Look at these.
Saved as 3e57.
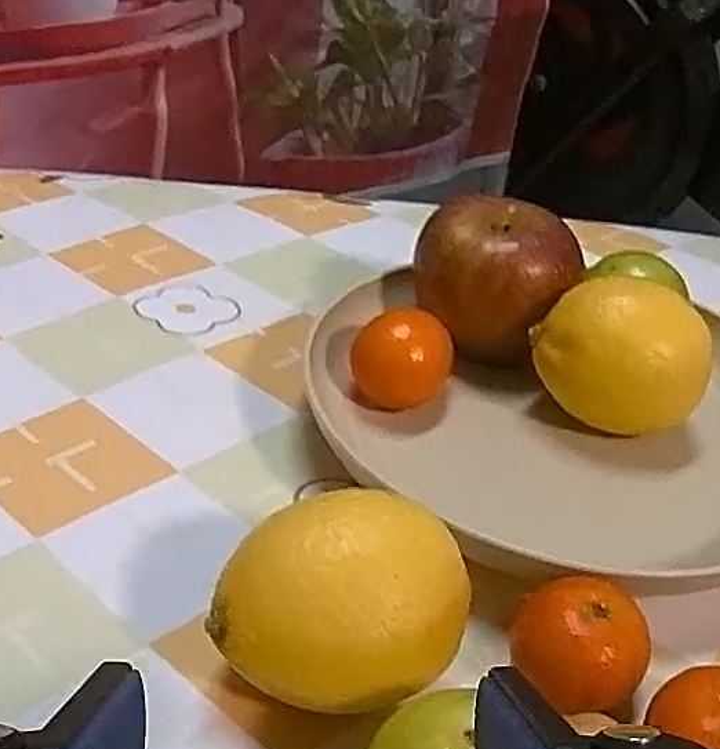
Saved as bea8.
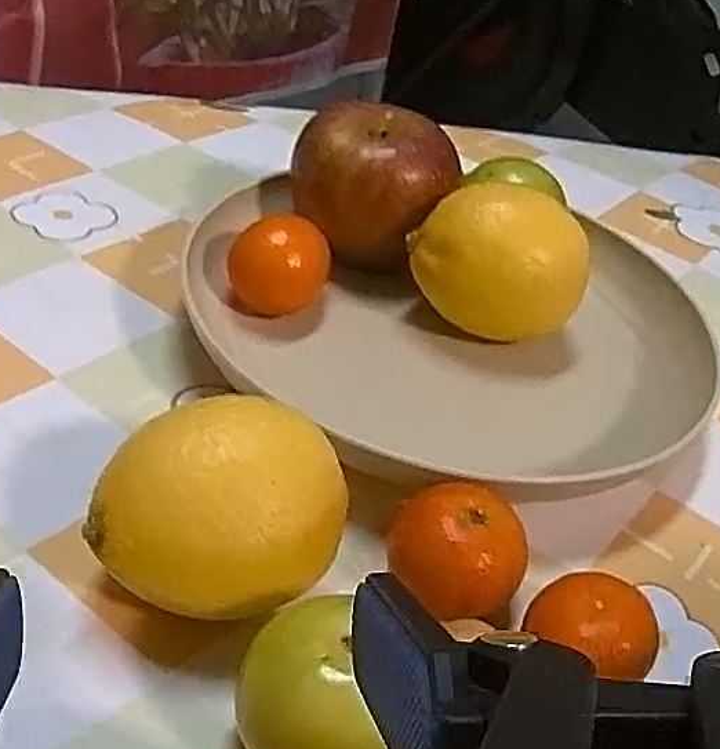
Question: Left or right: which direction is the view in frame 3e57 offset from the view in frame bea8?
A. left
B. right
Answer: A. left

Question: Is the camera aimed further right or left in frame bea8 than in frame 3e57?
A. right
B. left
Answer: A. right

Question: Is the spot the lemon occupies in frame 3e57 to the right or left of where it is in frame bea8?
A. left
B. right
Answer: B. right

